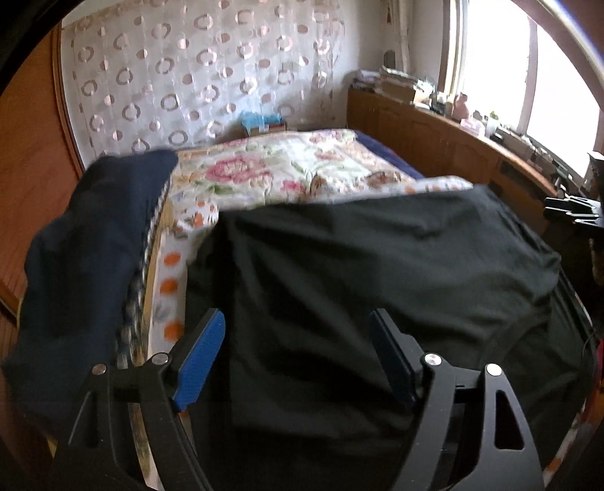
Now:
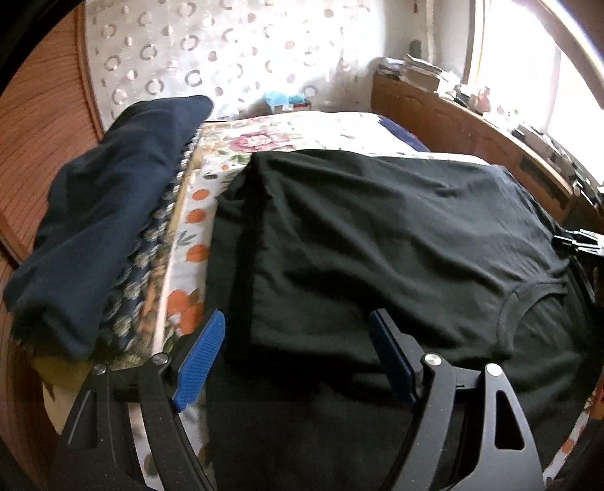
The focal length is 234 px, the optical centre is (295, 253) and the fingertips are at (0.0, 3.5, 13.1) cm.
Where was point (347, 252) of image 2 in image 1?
[319, 330]
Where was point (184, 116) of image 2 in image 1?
[145, 184]
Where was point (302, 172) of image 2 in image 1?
[271, 234]
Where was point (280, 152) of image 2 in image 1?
[249, 209]
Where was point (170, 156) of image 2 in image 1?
[133, 240]
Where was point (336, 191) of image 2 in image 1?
[307, 254]
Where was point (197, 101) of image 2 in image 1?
[161, 158]
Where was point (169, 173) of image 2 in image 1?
[134, 260]
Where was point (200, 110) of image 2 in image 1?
[164, 169]
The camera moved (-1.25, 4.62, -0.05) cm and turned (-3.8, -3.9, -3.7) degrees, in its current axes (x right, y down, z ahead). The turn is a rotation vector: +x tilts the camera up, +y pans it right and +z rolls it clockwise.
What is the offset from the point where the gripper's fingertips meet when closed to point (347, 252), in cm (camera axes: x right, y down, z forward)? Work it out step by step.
Same point in image 1: (319, 330)
Lens distortion: small
Without the rotation = (319, 330) rotated by (3.8, 3.9, 3.7) degrees = (330, 316)
Shift in y = 316 − 252 = 64 px
Pixels from centre = 316 − 253 = 63 px
Depth = (focal length × move down − pixels from centre × move ahead) ÷ shift = (234 × 4.62 − 63 × (-0.05)) ÷ 64 = (1081.08 − (-3.15)) ÷ 64 = 1084.23 ÷ 64 = 16.9 cm
Right of the camera = (x − centre x) × depth ÷ focal length = (347 − 295) × 16.9 ÷ 234 = 3.8 cm
Down from the camera = (y − centre y) × depth ÷ focal length = (252 − 253) × 16.9 ÷ 234 = -0.1 cm
Offset = (right, down, depth) − fingertips = (3.8, -0.1, 16.9) − (0.0, 3.5, 13.1) = (3.8, -3.6, 3.8) cm
Between the fingers? no
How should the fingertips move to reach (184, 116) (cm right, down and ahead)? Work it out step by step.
Same point in image 1: (145, 184)
Lens distortion: too large to triangulate
Estimated depth ≈ 16.3 cm
Right of the camera ≈ -9.9 cm
Down from the camera ≈ -12.1 cm
Offset = (right, down, depth) − fingertips = (-9.9, -12.1, 16.3) − (0.0, 3.5, 13.1) = (-9.9, -15.6, 3.2) cm
Between the fingers? no
